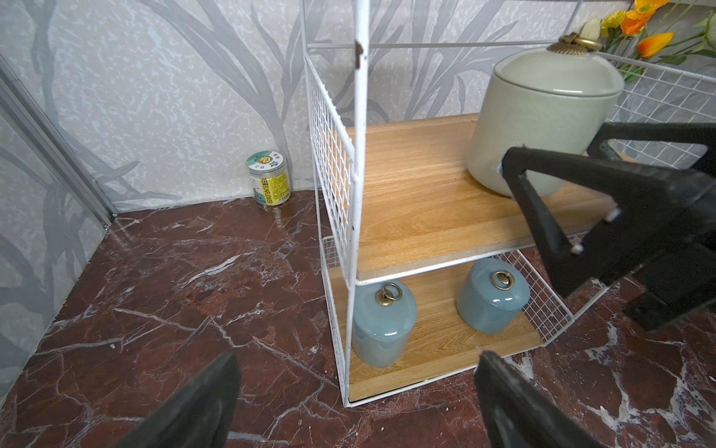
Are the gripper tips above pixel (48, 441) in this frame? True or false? True
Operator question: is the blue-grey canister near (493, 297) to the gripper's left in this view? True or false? False
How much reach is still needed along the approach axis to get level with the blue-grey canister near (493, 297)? 18.3 centimetres
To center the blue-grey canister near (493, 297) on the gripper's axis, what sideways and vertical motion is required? 17.6 centimetres to the right, then 13.6 centimetres down
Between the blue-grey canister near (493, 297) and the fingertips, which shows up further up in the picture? The blue-grey canister near (493, 297)
